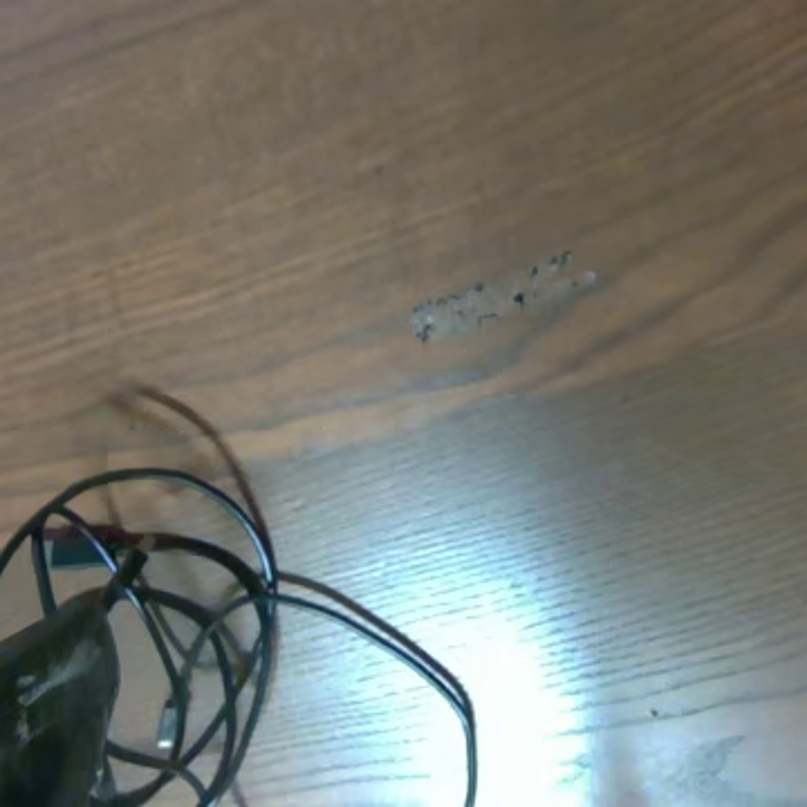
Input: Determine if the end effector, advanced 0.13m along its pointing direction, would still be short of the small pale scuff at (501, 297). Answer yes or no. If it isn't there, say "skip".
Output: yes
